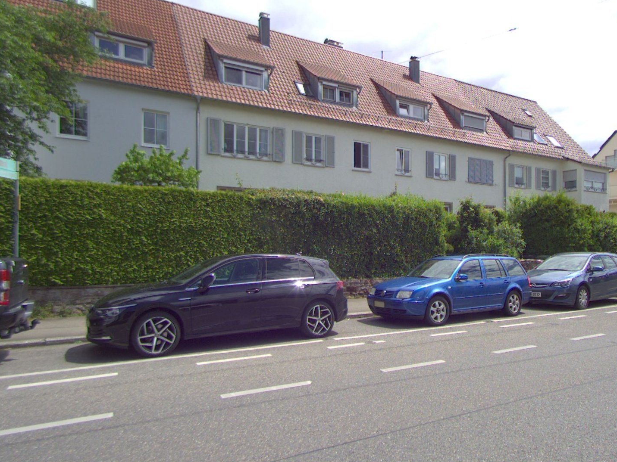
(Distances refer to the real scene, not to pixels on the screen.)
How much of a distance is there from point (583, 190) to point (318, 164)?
68.1ft

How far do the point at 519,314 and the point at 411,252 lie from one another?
14.8ft

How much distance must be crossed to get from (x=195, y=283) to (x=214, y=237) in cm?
431

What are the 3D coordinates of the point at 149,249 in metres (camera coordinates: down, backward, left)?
(0.40, -10.05, 3.59)

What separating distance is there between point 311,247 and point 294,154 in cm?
1002

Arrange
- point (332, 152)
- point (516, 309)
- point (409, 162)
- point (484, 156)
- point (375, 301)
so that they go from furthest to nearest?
point (484, 156)
point (409, 162)
point (332, 152)
point (516, 309)
point (375, 301)

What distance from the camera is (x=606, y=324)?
7875mm

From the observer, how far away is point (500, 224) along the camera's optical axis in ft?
54.4

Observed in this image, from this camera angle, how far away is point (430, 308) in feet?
28.2

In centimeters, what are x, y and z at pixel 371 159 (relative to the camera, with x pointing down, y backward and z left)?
(-372, -2296, -348)

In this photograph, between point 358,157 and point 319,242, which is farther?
point 358,157

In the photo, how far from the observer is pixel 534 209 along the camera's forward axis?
1795cm

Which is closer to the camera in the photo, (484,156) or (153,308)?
(153,308)

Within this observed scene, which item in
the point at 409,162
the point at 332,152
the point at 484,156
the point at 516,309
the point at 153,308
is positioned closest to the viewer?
the point at 153,308

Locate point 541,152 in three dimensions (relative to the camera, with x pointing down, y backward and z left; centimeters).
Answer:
(-536, -2870, -1646)

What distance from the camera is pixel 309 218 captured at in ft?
38.9

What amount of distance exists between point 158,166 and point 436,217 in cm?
910

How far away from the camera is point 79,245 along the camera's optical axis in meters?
9.47

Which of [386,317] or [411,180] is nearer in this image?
[386,317]

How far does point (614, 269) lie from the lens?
11795 mm

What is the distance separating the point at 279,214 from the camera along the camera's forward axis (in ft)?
37.5

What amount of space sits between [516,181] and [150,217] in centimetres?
2726

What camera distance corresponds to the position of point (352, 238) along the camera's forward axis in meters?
12.4
